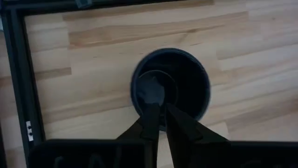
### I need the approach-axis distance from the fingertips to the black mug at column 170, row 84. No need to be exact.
That'd be 16 centimetres.

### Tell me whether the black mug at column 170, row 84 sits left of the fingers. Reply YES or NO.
NO

